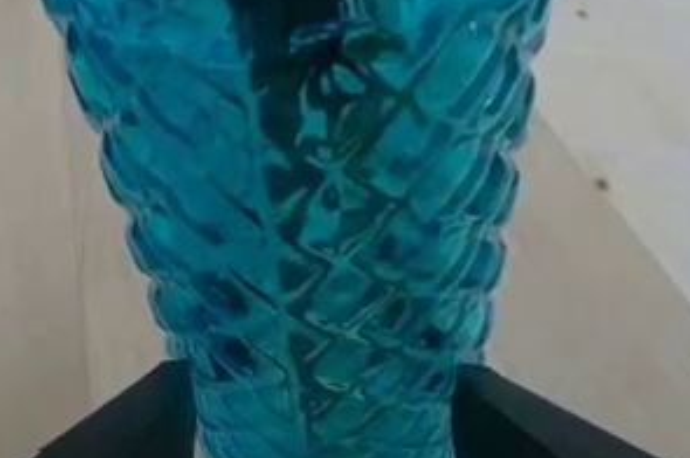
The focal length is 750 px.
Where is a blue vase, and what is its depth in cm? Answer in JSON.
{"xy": [307, 185], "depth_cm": 7.8}
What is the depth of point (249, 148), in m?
0.075
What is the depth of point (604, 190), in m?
0.199
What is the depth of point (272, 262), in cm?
8.6
